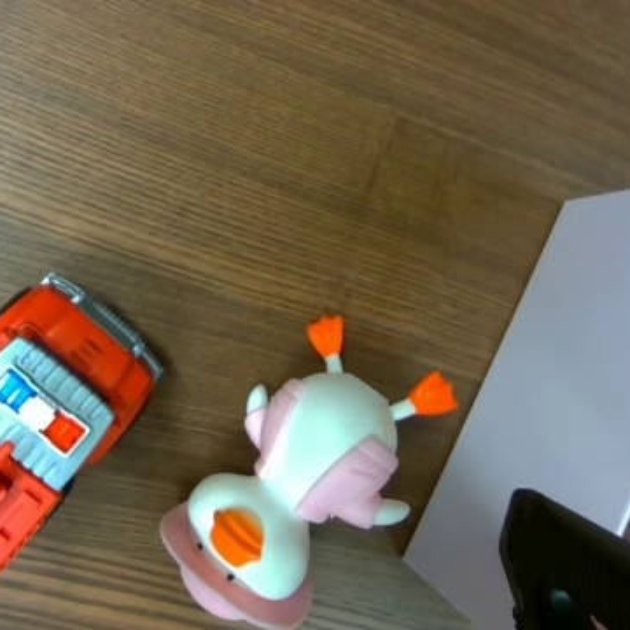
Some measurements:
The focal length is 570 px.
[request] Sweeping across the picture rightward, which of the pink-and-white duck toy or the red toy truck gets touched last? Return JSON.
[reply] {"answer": "the pink-and-white duck toy"}
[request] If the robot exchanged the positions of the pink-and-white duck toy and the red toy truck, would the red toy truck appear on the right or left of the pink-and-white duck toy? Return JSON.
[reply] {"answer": "right"}
